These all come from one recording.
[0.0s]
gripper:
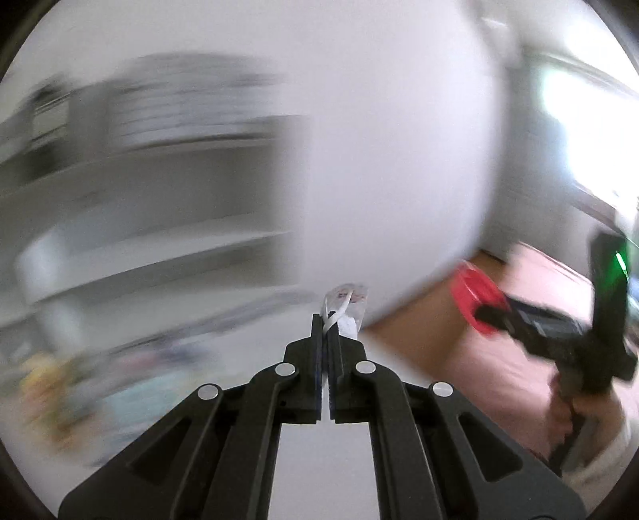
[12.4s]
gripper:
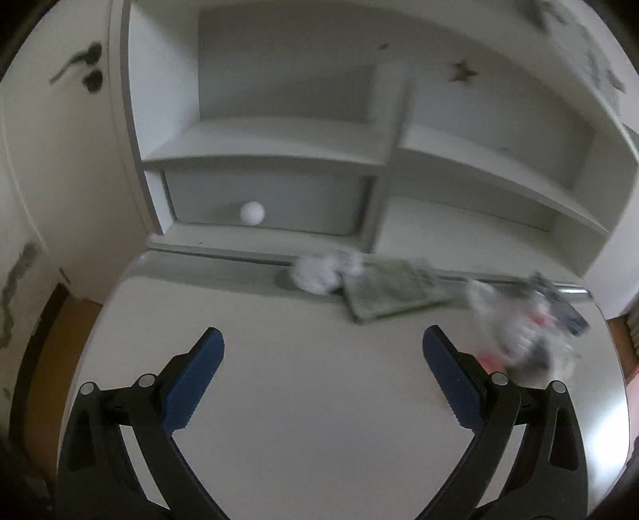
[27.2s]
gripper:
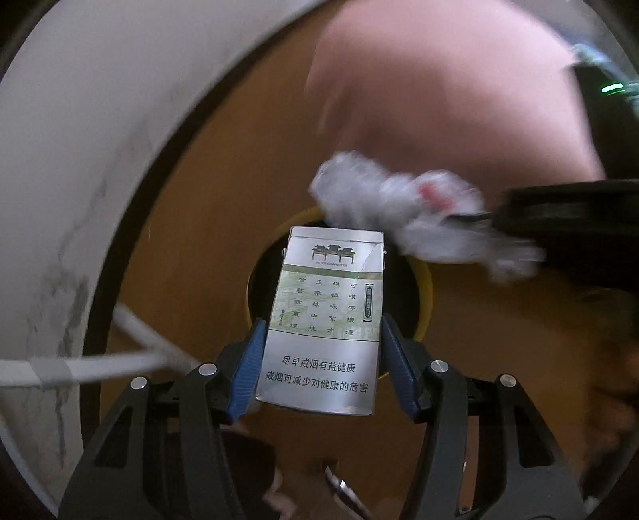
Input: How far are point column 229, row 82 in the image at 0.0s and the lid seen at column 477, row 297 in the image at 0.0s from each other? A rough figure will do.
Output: Roughly 0.51 m.
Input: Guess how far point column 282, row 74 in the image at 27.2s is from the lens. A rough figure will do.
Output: 0.68 m.
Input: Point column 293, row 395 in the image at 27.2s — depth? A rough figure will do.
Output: The depth is 0.12 m.
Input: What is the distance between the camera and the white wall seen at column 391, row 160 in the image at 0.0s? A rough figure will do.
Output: 0.75 m, roughly.
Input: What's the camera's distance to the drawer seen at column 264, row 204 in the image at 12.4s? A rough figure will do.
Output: It's 0.26 m away.
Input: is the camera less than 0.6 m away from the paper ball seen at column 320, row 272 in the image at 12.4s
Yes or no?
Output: yes
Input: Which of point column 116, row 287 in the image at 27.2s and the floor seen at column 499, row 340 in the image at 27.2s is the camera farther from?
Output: The farther one is point column 116, row 287 in the image at 27.2s.
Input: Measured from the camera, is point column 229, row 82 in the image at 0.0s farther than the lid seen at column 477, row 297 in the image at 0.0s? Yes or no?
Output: yes
